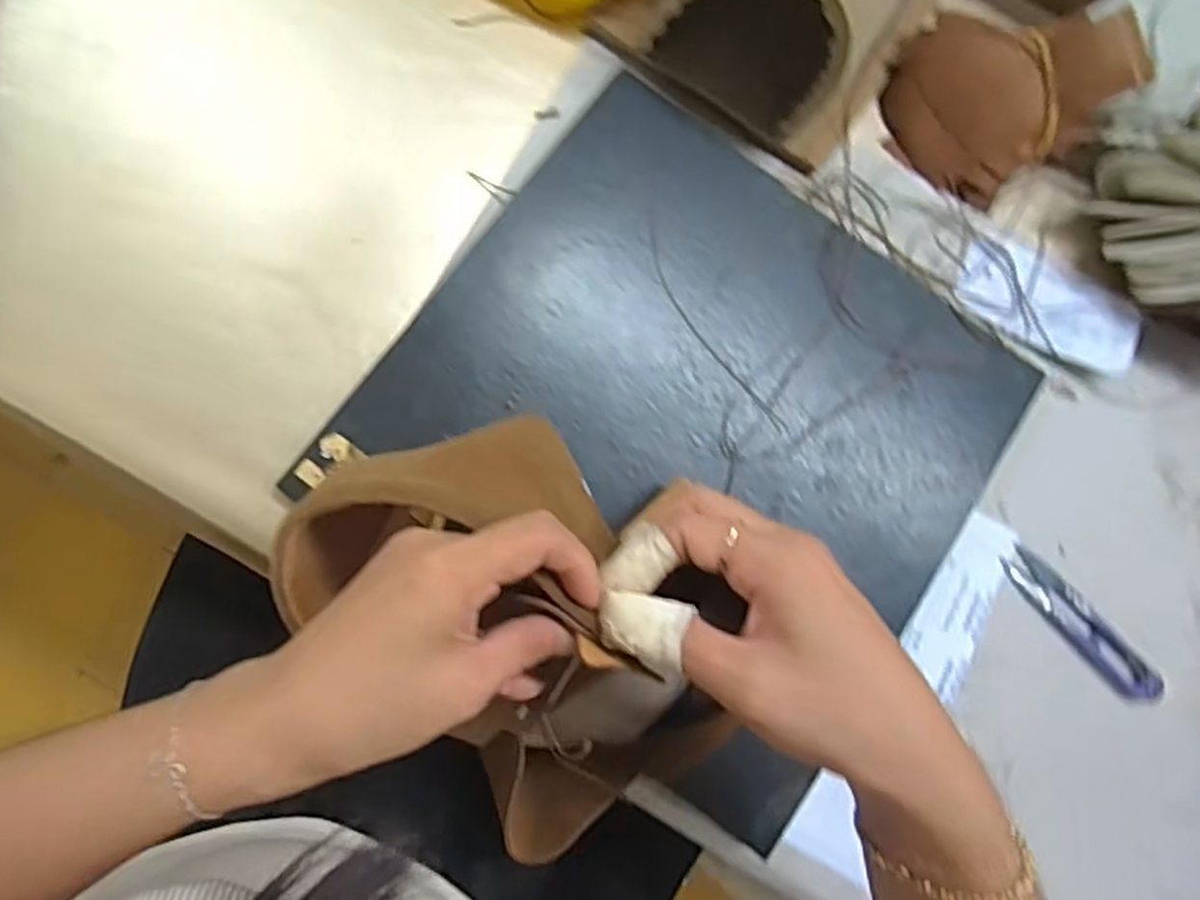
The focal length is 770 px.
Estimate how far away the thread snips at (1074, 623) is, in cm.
43.0
